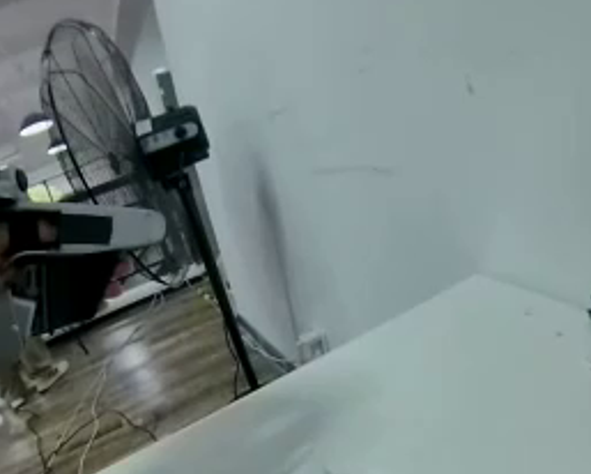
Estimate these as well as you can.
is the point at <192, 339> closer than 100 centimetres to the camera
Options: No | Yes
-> No
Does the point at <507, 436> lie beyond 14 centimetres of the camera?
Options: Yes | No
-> Yes
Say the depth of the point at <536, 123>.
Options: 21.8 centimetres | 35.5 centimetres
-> 35.5 centimetres
